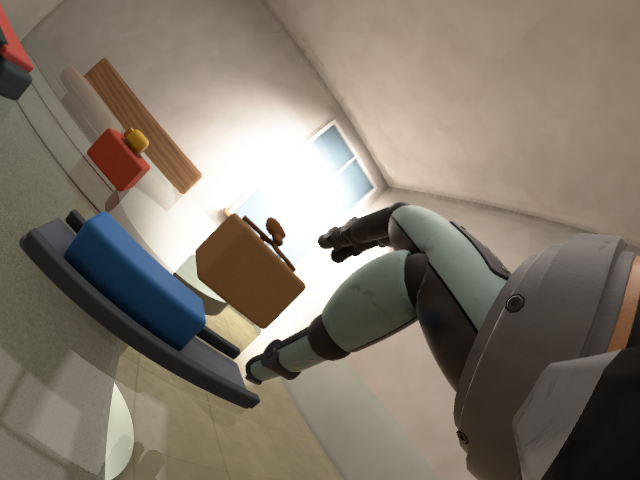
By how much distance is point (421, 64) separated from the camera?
5.651ft

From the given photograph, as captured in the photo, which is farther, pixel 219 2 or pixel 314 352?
pixel 219 2

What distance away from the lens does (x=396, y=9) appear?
55.77 inches

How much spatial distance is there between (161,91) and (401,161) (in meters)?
2.829

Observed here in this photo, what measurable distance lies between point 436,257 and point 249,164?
290.5 cm

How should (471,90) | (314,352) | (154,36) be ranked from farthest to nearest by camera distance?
(154,36)
(471,90)
(314,352)

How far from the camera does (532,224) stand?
1.861 m

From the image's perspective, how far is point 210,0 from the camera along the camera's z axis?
1.926 metres

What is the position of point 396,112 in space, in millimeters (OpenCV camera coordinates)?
(782, -1304, 2425)

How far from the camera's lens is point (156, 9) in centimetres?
169.2

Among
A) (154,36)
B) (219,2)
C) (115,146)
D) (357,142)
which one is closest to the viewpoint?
(115,146)

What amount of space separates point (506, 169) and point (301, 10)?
2.530 meters

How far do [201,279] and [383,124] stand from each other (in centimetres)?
289.9

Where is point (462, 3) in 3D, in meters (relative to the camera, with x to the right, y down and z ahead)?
(0.909, -1.508, 1.034)

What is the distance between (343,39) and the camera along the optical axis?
2.060 metres

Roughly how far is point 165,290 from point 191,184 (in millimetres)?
2324

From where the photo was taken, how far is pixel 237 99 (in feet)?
8.105

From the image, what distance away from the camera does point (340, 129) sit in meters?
3.073

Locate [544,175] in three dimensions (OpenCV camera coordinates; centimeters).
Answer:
(178.4, -51.3, 153.5)

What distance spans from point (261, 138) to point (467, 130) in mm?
2082

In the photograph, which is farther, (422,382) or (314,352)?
(422,382)

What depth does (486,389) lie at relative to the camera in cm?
3.5

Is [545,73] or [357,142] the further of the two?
[357,142]
